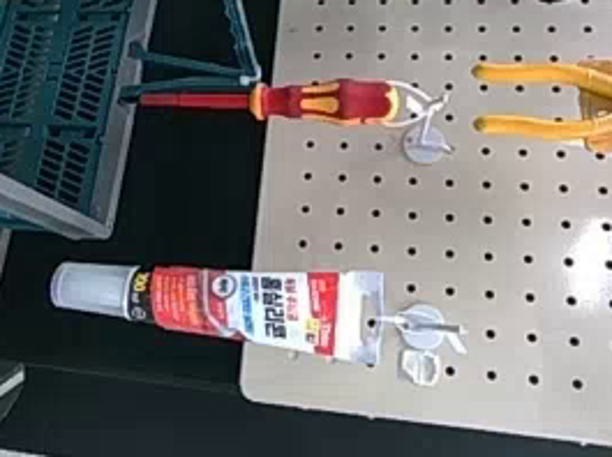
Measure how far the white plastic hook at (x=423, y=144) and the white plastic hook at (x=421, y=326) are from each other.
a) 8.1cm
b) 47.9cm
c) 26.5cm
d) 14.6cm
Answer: d) 14.6cm
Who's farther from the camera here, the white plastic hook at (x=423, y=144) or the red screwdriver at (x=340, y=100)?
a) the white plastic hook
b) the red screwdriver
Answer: a) the white plastic hook
